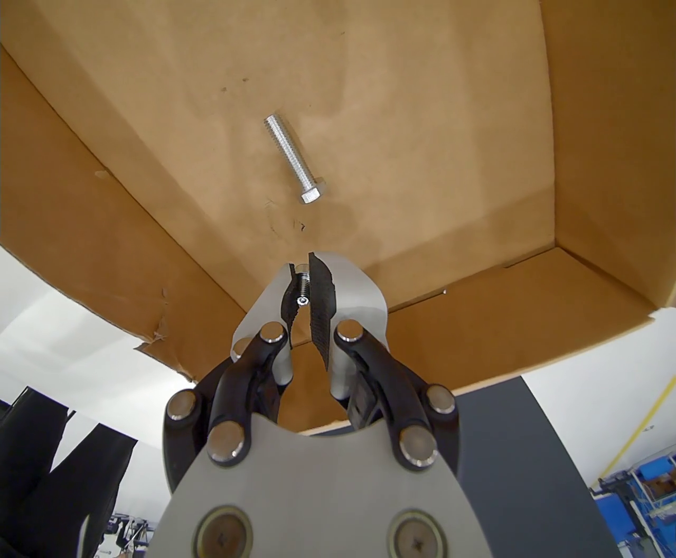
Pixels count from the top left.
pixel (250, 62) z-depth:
4.0in
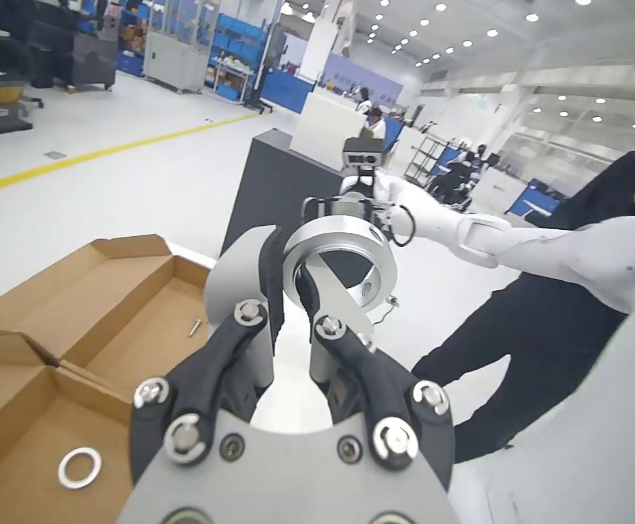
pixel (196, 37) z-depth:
190.5in
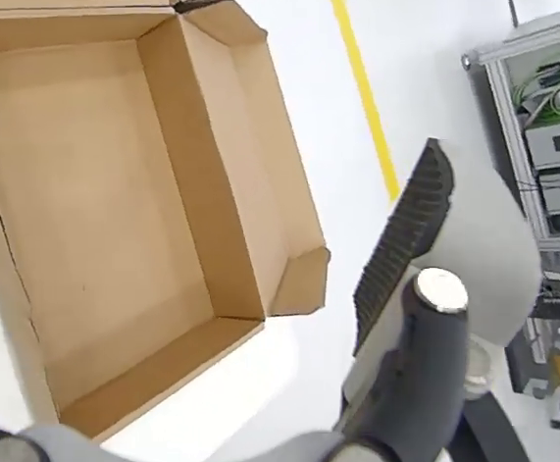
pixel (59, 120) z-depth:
15.4in
